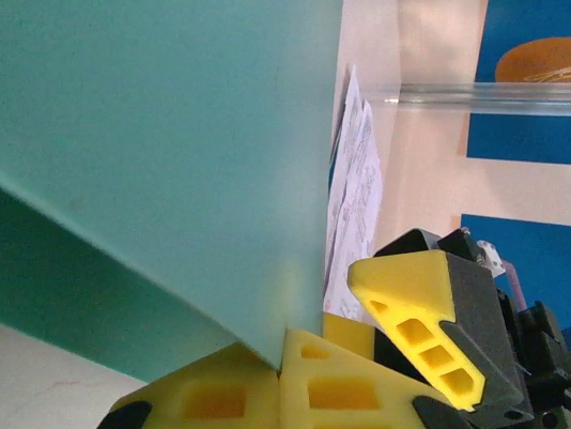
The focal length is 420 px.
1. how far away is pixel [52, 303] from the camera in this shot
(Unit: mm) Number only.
97
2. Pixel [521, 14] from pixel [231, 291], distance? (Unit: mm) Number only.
723
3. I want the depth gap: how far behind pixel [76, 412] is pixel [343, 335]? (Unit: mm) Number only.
93
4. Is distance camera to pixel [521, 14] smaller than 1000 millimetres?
yep
